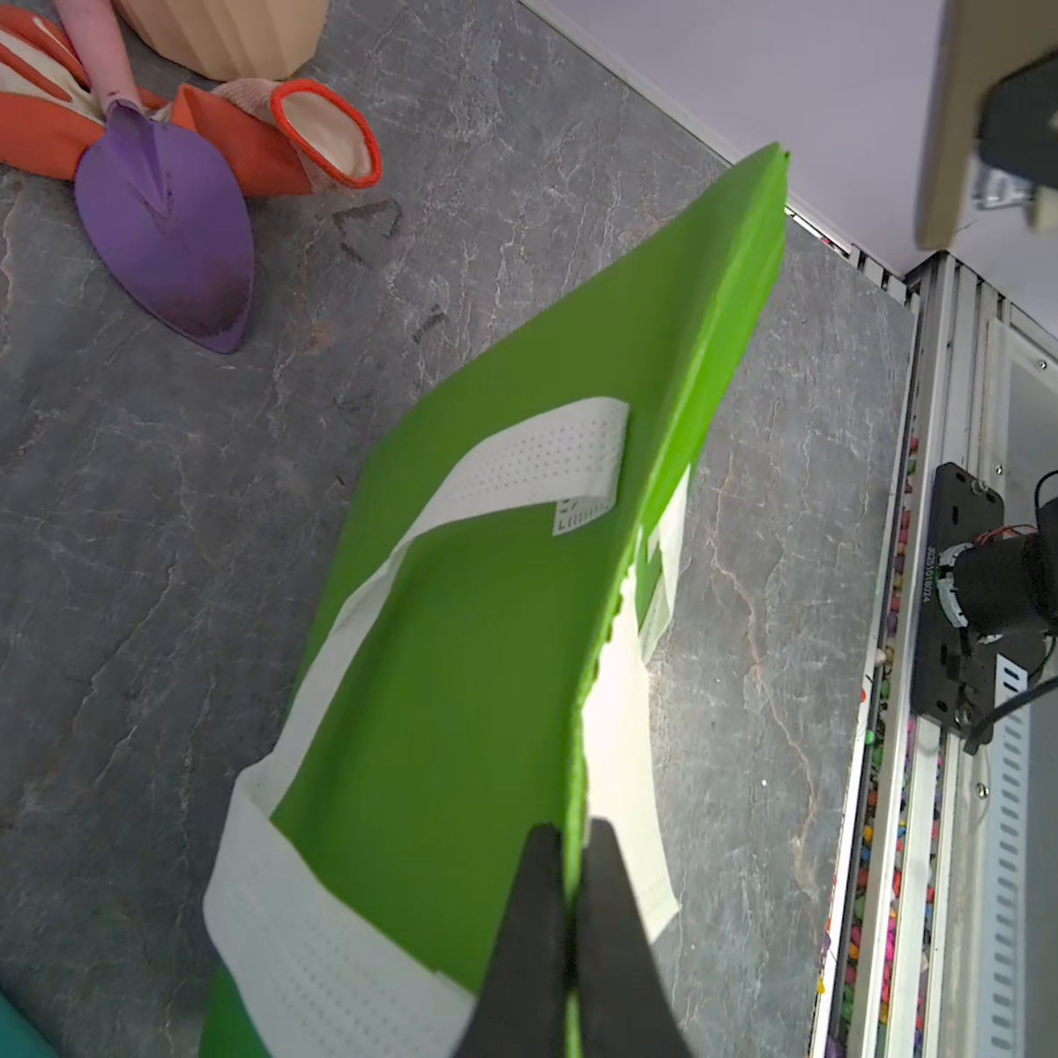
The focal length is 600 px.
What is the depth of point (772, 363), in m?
0.45
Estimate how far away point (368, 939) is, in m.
0.11
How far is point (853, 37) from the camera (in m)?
0.44
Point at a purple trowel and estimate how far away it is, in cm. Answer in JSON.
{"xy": [170, 239], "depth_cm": 28.1}
